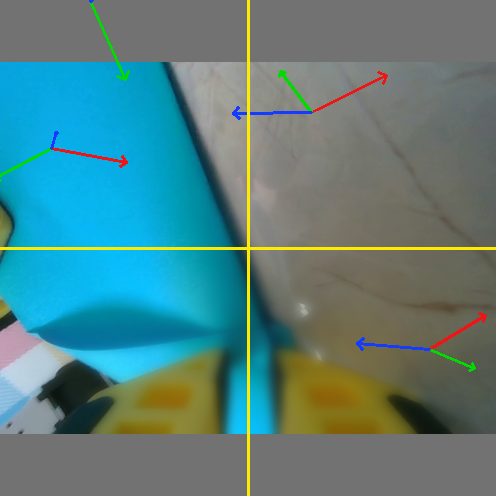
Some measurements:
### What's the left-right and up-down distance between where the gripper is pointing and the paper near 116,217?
Left 3.9 centimetres, then up 4.2 centimetres

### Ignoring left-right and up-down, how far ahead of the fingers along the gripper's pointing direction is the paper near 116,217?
Around 1.5 centimetres

